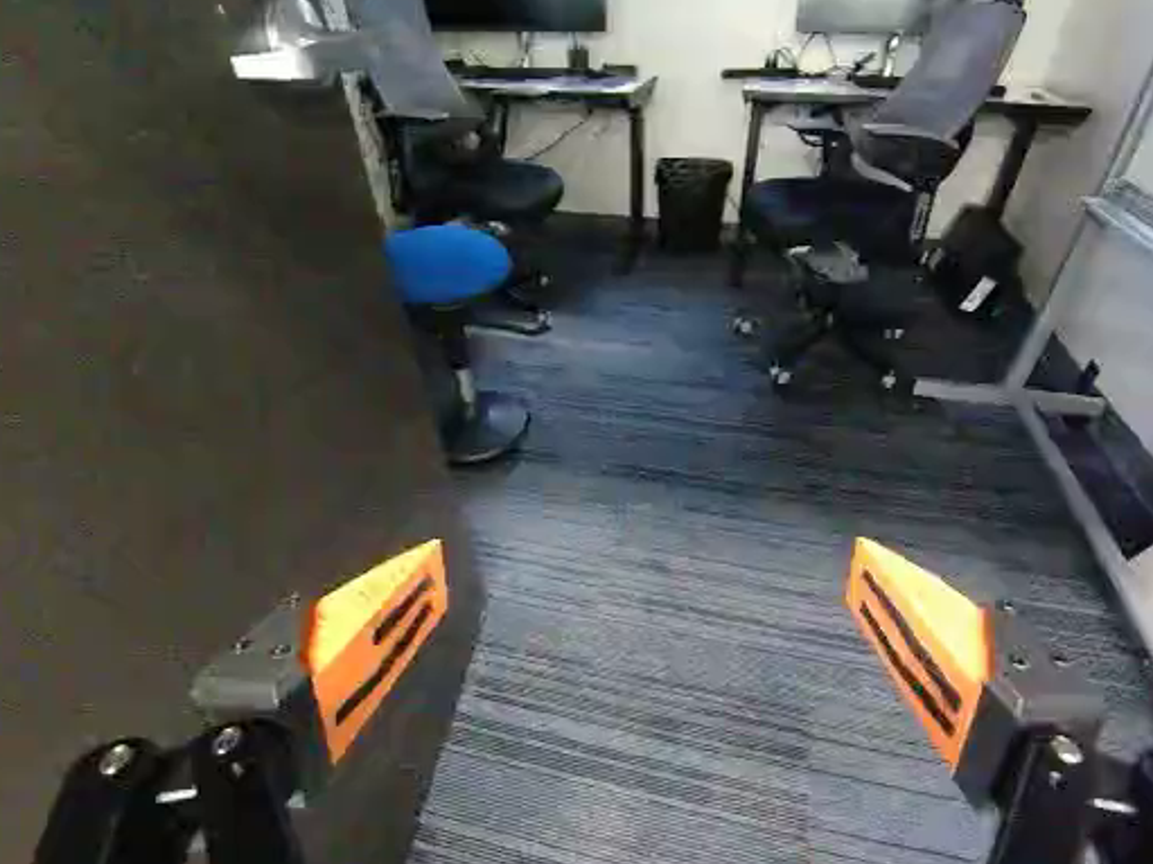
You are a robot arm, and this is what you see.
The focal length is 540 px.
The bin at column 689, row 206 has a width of 31 cm.
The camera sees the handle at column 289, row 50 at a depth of 44 cm.
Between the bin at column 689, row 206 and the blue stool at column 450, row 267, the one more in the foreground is the blue stool.
